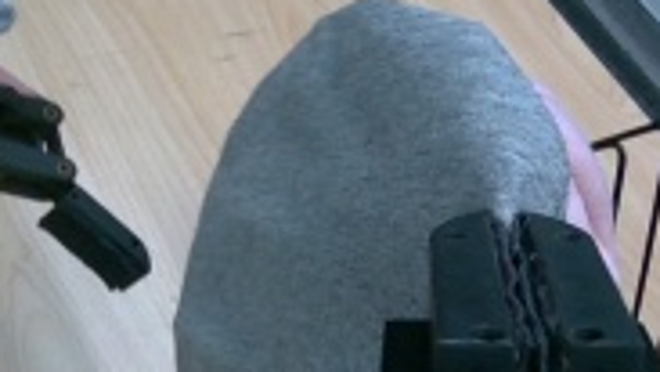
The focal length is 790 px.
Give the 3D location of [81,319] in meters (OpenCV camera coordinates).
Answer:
(-0.126, 0.069, 0.419)

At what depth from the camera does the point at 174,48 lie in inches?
21.60

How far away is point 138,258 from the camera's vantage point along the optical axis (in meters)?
0.301

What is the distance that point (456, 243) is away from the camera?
0.105m

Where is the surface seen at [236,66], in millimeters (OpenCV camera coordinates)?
(-61, -80, 552)

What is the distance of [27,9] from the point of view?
543 millimetres

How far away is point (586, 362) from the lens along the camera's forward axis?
0.249 feet

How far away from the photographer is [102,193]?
46.8 cm

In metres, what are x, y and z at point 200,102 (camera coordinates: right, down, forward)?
(-0.081, -0.053, 0.525)

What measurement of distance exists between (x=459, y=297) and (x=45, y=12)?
0.513 m

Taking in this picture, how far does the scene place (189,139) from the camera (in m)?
0.506

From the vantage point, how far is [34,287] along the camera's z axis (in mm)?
426

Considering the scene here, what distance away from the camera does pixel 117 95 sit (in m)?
0.514

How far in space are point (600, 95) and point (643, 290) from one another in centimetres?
18.5
